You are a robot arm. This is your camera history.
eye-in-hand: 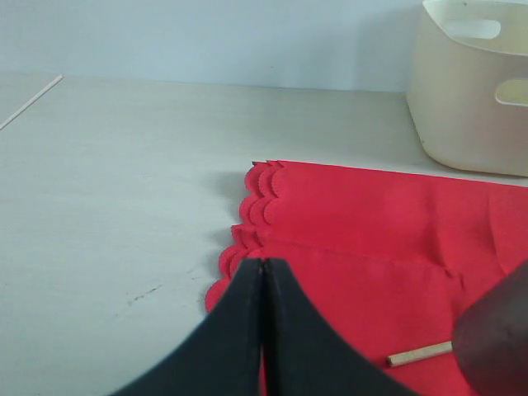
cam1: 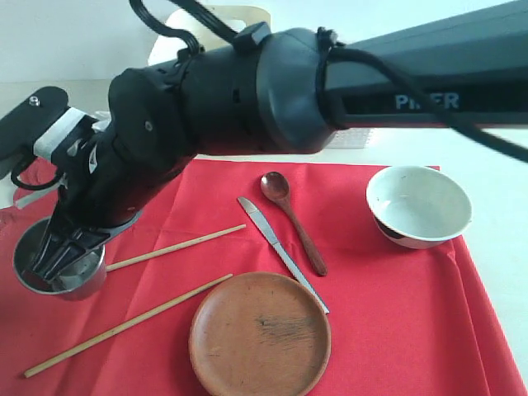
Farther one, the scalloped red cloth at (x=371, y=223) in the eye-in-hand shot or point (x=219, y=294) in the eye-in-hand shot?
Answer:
scalloped red cloth at (x=371, y=223) in the eye-in-hand shot
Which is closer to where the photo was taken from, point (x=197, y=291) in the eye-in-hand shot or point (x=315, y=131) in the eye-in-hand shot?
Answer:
point (x=197, y=291) in the eye-in-hand shot
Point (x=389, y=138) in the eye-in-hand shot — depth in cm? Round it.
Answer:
54
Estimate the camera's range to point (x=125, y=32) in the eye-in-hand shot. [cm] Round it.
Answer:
66
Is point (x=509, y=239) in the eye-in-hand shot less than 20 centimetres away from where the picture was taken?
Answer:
No
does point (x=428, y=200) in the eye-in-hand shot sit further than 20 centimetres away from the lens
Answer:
Yes
